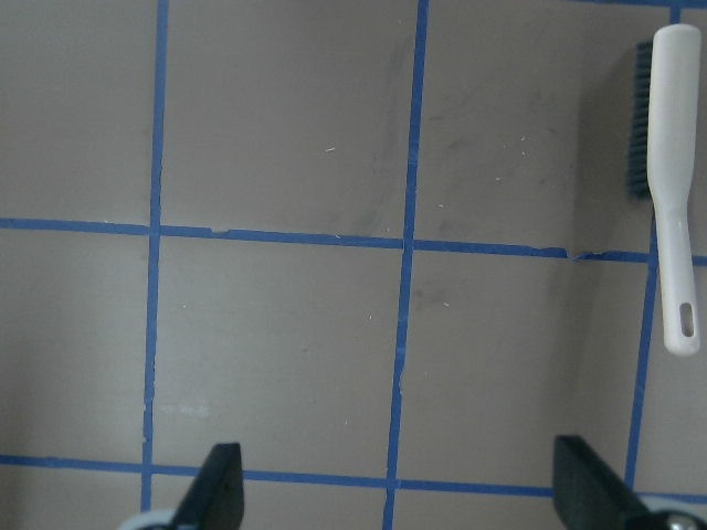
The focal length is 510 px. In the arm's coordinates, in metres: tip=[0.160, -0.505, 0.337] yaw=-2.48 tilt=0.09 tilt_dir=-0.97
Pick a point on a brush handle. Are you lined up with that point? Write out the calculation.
Brush handle: pixel (676, 43)
Going straight down, the gripper lands at: (370, 321)
Gap right in the image ≈ 0.261 m
Gap up in the image ≈ 0.234 m
Image right, in the arm's axes = (cos(yaw), sin(yaw)) = (cos(-2.48), sin(-2.48)) = (-0.789, -0.614)
Image up, in the arm's axes = (-sin(yaw), cos(yaw)) = (0.614, -0.789)
Move = gap right * image right + gap up * image up = 0.261 * (-0.789, -0.614) + 0.234 * (0.614, -0.789) = (-0.062, -0.345) m
Target = tip + move = (0.160, -0.505) + (-0.062, -0.345) = (0.098, -0.850) m
Length of the move = sqrt((-0.062)^2 + (-0.345)^2) = 0.351 m
Lined up (within 0.02 m)? 0.351 >= 0.02, so no
